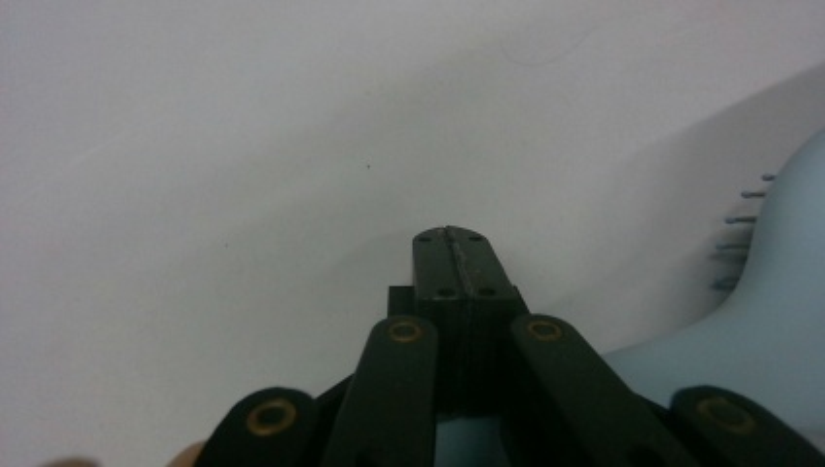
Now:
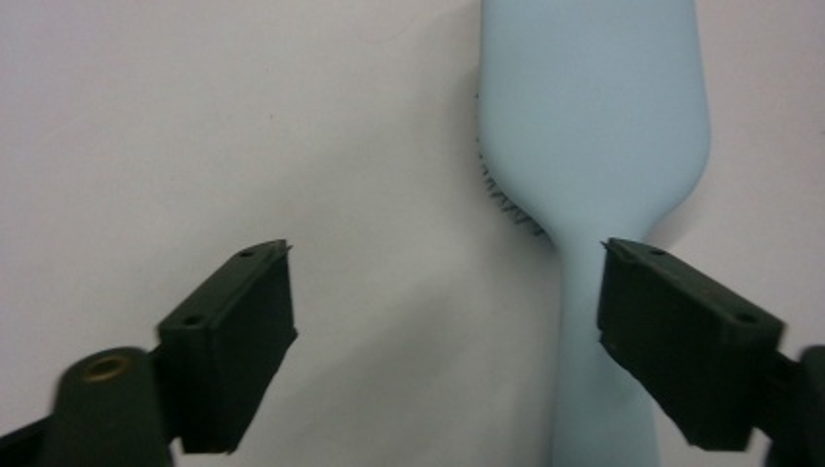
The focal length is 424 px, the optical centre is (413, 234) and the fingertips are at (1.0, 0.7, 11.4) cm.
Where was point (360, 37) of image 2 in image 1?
[505, 56]
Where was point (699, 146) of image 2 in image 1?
out of view
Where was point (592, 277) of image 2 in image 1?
out of view
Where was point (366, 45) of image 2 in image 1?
[513, 70]
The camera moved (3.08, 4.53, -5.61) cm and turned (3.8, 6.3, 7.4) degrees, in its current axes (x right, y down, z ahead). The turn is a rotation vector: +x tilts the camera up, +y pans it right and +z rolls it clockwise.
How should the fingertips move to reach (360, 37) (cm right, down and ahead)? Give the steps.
In image 1: (505, 56)
Lens distortion: small
Without the rotation = (505, 56) rotated by (-3.8, -6.3, -7.4) degrees = (435, 84)
Disparity in x = 435 - 360 = 75 px
Pixels from centre = 435 - 413 = 22 px
Depth = (focal length · move right - pixels from centre · move ahead) / disparity = (424 · 3.08 - 22 · (-5.61)) / 75 = (1305.92 - (-123.42)) / 75 = 1429.34 / 75 = 19.1 cm
Right of the camera = (x - centre x) · depth / focal length = (360 - 413) · 19.1 / 424 = -2.4 cm
Down from the camera = (y - centre y) · depth / focal length = (37 - 234) · 19.1 / 424 = -8.9 cm
Offset = (right, down, depth) - fingertips = (-2.4, -8.9, 19.1) - (1.0, 0.7, 11.4) = (-3.4, -9.6, 7.7) cm
If I closed now, would that point be between the fingertips? no
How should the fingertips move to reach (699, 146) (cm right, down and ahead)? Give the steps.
In image 1: out of view, so can't triangulate
Depth ≈ 13.5 cm
Right of the camera = (x - centre x) · depth / focal length = (699 - 413) · 13.5 / 424 = 9.1 cm
Down from the camera = (y - centre y) · depth / focal length = (146 - 234) · 13.5 / 424 = -2.8 cm
Offset = (right, down, depth) - fingertips = (9.1, -2.8, 13.5) - (1.0, 0.7, 11.4) = (8.1, -3.5, 2.1) cm
If I closed now, would that point be between the fingertips? no
